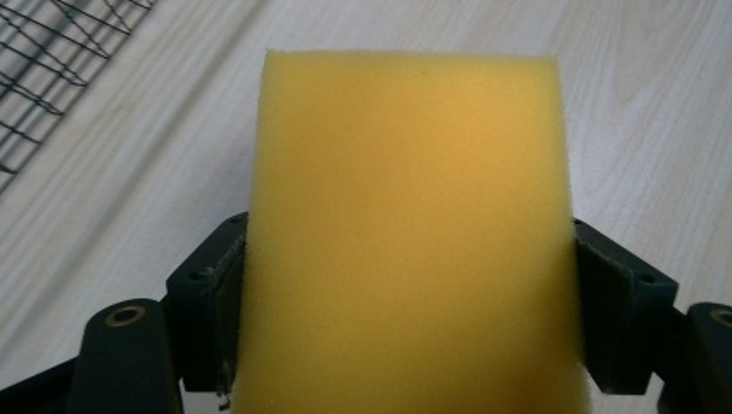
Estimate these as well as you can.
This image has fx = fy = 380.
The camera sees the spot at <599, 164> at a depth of 146 mm.
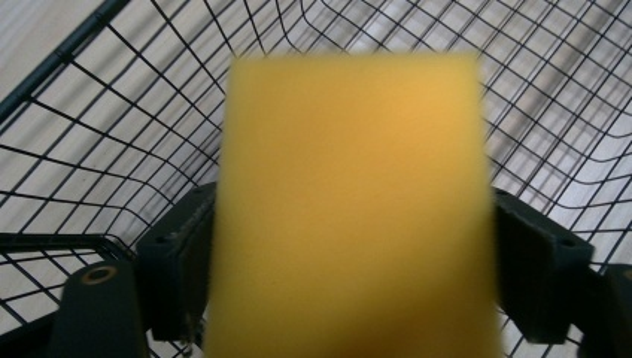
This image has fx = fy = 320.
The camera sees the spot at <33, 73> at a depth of 74 mm.
